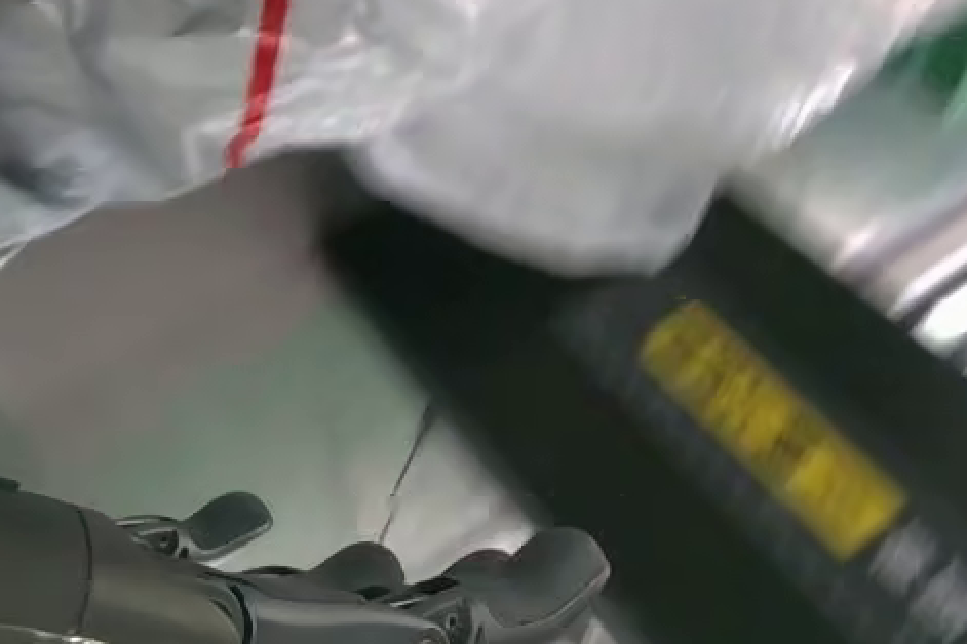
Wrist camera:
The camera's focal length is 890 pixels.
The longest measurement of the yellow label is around 0.09 m.
